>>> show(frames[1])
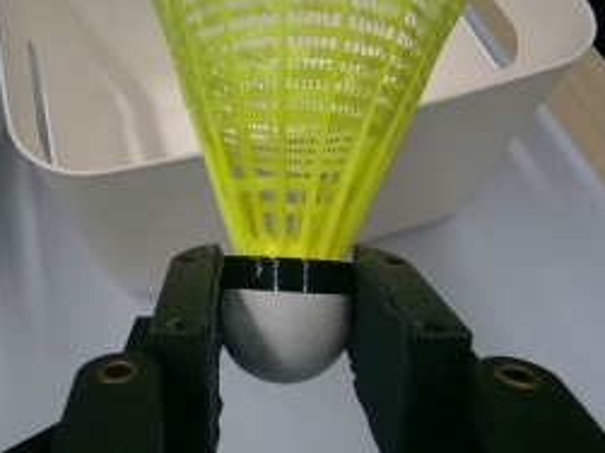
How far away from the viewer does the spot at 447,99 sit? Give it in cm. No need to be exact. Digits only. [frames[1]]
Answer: 23
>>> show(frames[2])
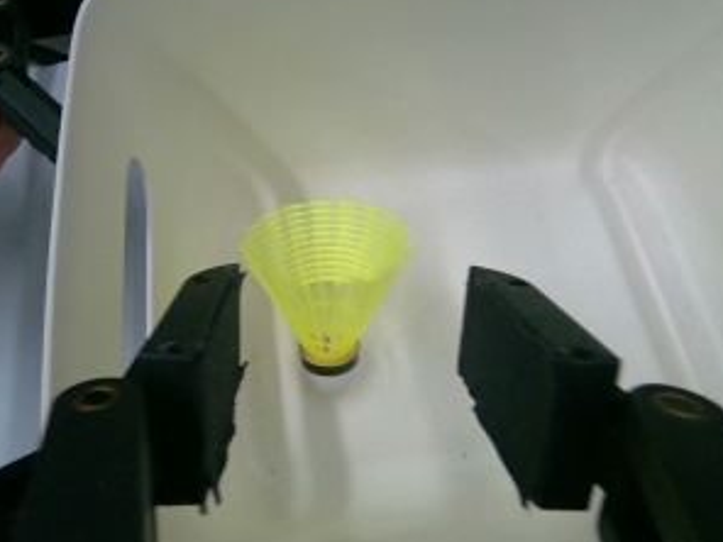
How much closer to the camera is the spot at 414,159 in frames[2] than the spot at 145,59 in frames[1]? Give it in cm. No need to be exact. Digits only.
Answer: 8
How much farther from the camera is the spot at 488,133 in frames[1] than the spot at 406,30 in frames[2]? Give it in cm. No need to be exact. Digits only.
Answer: 5
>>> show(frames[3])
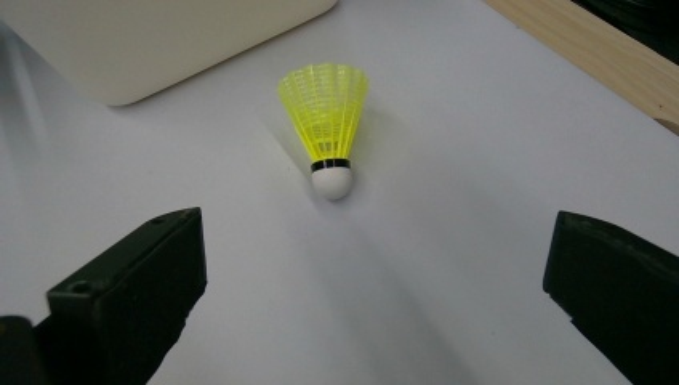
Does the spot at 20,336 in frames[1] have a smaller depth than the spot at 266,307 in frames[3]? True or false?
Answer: false
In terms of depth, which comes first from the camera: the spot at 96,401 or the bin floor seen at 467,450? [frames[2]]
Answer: spot at 96,401
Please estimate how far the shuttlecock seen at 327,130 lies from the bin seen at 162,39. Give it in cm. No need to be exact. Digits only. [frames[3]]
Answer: 14
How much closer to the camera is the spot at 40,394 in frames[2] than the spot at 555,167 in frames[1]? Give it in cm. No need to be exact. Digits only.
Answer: 16
